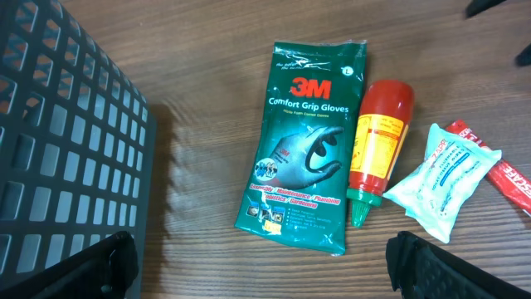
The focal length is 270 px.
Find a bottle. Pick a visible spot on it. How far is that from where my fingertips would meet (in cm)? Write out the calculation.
Where the fingertips would meet: pixel (263, 245), depth ≈ 9.5 cm
Bottle: pixel (386, 110), depth ≈ 31.0 cm
Forward = object depth − fingertip depth = 31.0 − 9.5 = 21.5 cm
Right of the fingertips ≈ 13.9 cm
Down from the fingertips ≈ -7.9 cm
Total distance = √(forward² + right² + down²) = √(21.5² + 13.9² + (-7.9)²) = 26.8 cm
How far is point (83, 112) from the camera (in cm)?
26.5
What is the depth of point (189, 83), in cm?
45.0
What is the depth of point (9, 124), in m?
0.194
